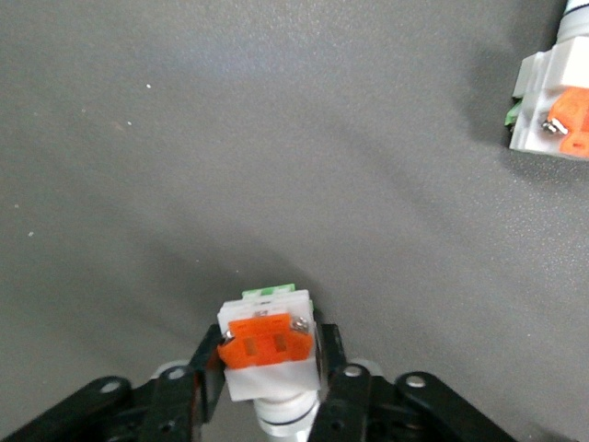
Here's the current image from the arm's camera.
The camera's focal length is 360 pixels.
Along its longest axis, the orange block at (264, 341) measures 3.5cm.
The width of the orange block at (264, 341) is 1.8cm.
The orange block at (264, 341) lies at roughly 13.1cm from the camera.
